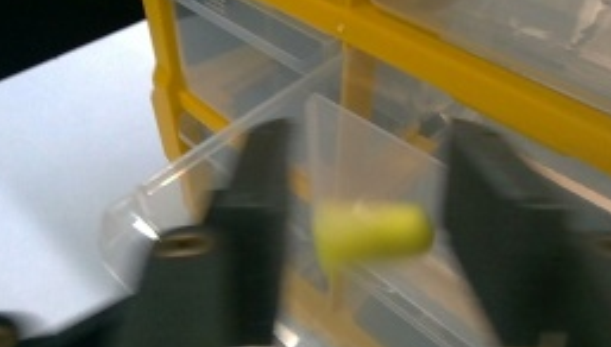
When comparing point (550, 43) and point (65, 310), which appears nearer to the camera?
point (550, 43)

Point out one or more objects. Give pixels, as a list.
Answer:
- pulled-out clear drawer [295,174]

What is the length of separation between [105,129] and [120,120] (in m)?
0.016

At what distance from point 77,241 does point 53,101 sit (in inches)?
6.84

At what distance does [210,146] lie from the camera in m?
0.137

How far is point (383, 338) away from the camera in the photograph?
0.284 meters

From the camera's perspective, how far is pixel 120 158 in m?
0.429

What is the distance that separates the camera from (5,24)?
687mm

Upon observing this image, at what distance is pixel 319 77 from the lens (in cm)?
16.9

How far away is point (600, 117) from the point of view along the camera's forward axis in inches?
4.94

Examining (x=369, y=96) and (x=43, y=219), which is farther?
(x=43, y=219)

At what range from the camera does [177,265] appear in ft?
0.219

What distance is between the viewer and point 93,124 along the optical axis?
45.6 centimetres

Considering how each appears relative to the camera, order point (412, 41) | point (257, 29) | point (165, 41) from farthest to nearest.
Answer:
1. point (165, 41)
2. point (257, 29)
3. point (412, 41)

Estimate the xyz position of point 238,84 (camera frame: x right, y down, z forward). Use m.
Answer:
(-0.033, -0.044, 0.253)

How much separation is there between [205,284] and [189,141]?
24.9 centimetres

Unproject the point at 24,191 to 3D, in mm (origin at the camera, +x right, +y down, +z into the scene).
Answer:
(-214, 13, 402)

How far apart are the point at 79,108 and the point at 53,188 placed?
100 mm
